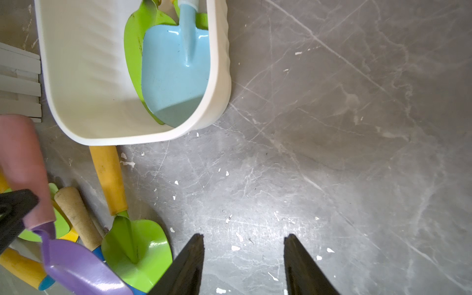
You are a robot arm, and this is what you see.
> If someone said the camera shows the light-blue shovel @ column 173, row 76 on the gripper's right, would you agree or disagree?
disagree
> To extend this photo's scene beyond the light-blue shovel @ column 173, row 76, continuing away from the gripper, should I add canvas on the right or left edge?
left
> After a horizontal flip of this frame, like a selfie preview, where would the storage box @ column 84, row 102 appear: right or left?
right
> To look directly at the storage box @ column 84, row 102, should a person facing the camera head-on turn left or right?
right
